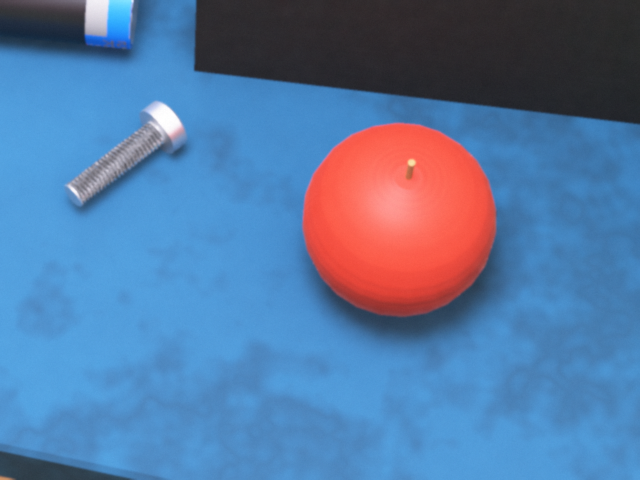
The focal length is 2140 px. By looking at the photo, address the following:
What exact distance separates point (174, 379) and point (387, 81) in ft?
0.46

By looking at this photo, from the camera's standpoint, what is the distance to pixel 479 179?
73.2 cm

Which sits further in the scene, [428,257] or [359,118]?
[359,118]

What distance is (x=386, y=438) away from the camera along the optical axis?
74.2cm

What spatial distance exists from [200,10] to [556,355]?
17.7 centimetres

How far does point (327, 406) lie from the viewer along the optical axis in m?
0.75

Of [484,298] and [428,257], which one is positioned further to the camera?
[484,298]

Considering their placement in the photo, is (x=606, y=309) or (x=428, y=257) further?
(x=606, y=309)

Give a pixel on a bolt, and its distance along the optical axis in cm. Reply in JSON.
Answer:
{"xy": [130, 152], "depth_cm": 77.1}

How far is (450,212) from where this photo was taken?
71.8 cm

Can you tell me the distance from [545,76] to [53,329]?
0.659ft

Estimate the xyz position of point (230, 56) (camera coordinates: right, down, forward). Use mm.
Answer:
(-33, -68, 792)

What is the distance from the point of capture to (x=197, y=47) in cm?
78.9

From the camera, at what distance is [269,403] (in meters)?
0.74

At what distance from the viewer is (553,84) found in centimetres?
78.7

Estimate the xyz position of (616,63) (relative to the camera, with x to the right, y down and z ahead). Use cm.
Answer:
(10.7, -6.4, 77.0)

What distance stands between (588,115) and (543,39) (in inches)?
2.13

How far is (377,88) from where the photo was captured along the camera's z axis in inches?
31.57
